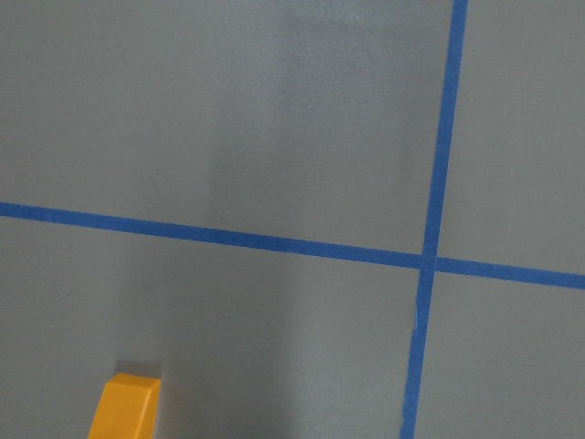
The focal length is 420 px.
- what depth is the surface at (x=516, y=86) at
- 28.9cm
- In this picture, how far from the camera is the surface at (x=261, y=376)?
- 29.3cm
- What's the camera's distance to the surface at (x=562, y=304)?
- 28.7cm
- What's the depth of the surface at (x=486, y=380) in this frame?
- 28.8cm
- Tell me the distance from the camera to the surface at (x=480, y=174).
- 28.9cm
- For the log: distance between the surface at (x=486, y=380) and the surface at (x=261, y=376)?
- 15.4cm
